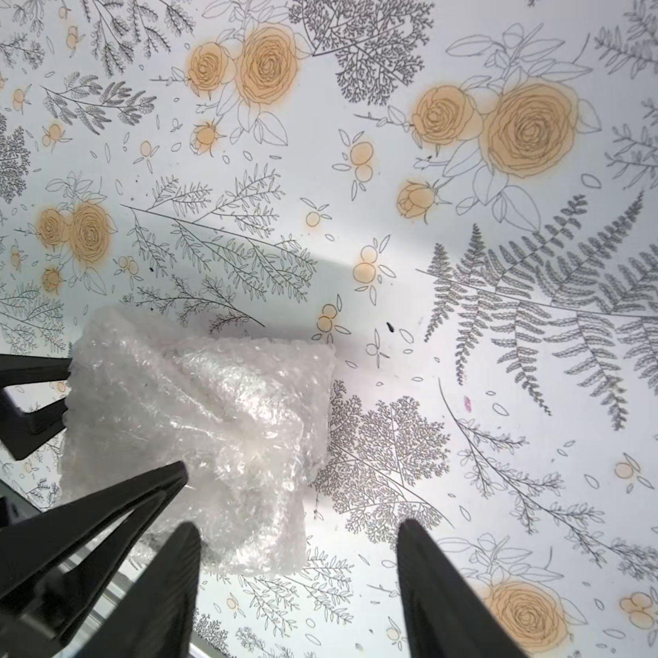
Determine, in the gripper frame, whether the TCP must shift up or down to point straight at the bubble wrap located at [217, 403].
down
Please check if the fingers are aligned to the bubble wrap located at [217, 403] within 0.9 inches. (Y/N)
N.
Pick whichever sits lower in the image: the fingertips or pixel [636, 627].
Pixel [636, 627].
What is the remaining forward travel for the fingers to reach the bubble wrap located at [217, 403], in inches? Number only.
3.5
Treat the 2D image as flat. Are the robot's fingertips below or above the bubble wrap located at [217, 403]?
Below.
